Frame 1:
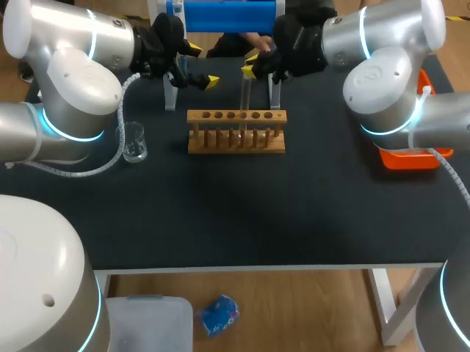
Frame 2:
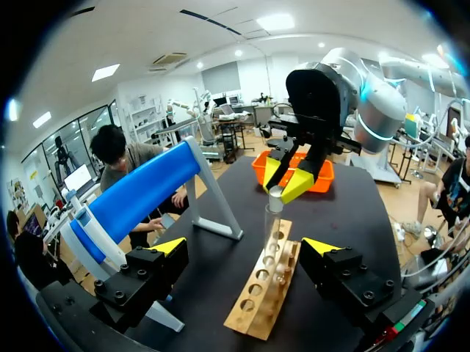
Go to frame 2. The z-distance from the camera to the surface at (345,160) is 202.8 cm.
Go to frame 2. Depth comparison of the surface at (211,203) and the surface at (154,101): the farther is the surface at (154,101).
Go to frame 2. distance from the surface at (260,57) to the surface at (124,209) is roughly 579.0 cm
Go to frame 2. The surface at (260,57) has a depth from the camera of 398.2 cm.
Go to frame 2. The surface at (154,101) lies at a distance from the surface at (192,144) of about 503.1 cm.
